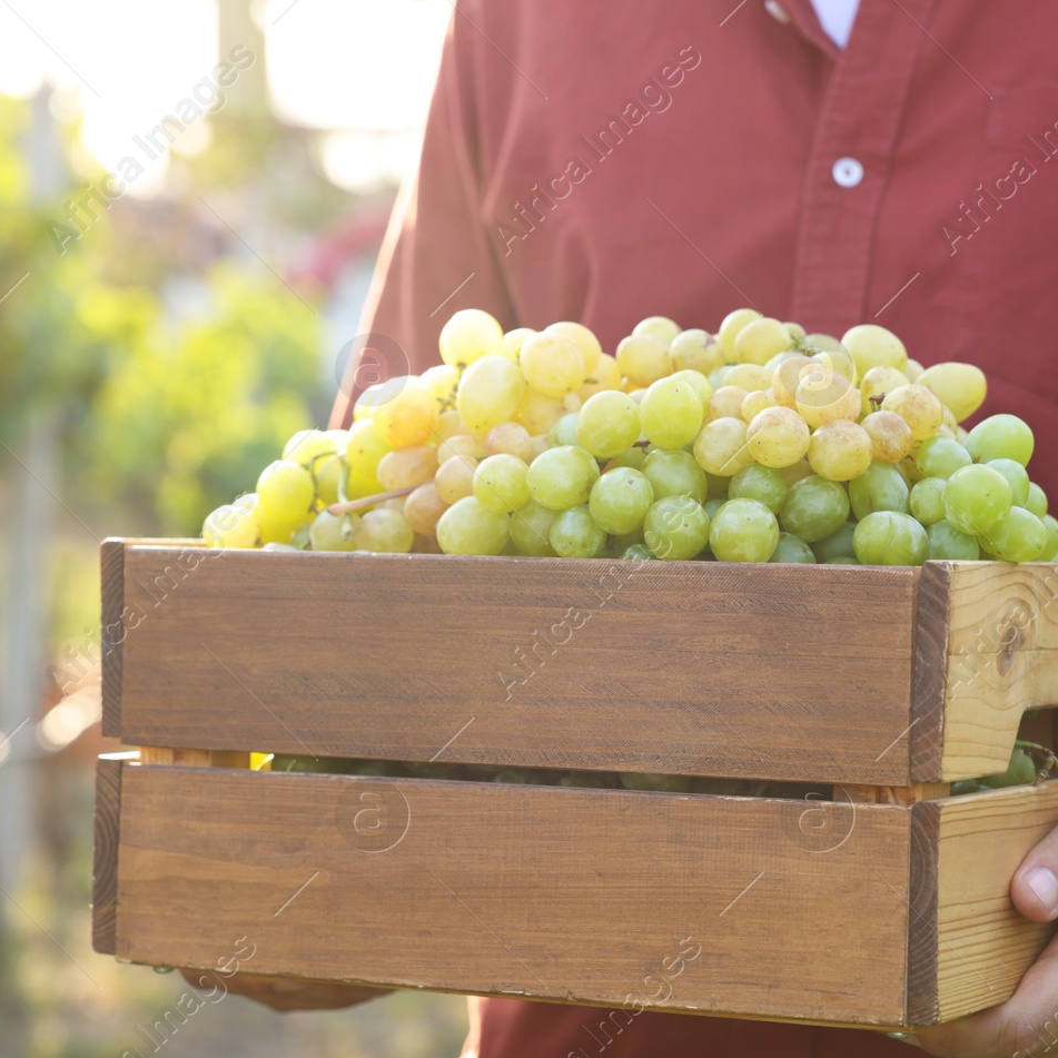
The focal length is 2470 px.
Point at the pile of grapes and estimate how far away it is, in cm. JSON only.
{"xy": [660, 453], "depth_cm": 97.7}
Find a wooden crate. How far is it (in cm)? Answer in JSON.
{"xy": [601, 705], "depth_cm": 93.2}
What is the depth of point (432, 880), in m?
0.95
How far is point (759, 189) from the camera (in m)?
1.13
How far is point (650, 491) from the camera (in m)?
0.97
